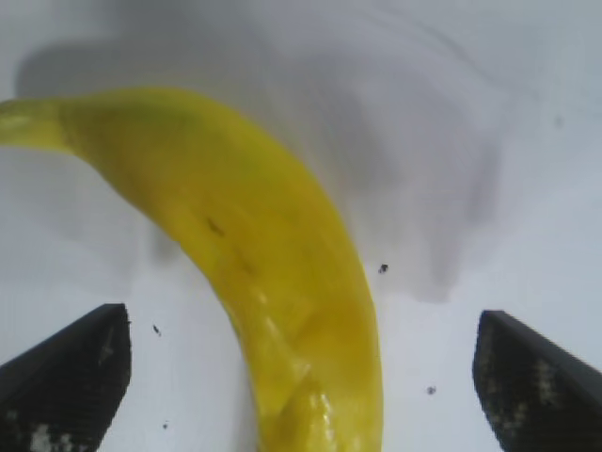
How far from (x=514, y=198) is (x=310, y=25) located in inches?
3.12

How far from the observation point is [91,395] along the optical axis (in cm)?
10.2

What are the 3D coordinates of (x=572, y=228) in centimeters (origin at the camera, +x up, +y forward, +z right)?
(-0.4, 15.0, 8.3)

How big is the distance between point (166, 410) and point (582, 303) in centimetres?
13.7

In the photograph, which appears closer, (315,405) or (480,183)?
(315,405)

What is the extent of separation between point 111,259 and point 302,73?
0.079m

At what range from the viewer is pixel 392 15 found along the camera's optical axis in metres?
0.136

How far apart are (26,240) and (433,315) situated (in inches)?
4.94

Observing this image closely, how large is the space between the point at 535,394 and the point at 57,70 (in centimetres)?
14.2

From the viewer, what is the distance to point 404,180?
0.476 feet

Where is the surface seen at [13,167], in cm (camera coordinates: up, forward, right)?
(1.4, 13.9, -8.3)

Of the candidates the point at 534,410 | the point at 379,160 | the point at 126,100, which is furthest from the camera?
the point at 379,160

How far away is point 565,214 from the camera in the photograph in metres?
0.149

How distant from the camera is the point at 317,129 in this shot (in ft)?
0.463

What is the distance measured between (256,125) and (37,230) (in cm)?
7.2

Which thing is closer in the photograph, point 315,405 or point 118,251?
point 315,405

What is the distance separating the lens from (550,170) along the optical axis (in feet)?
0.481

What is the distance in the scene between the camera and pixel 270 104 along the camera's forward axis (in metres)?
0.139

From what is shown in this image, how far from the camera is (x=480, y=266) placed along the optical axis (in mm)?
151

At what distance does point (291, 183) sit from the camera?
119mm

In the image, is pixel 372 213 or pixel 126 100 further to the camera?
pixel 372 213

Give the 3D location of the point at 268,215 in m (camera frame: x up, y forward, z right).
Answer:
(0.000, 0.114, -0.008)

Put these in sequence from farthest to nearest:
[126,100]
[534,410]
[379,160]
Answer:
1. [379,160]
2. [126,100]
3. [534,410]
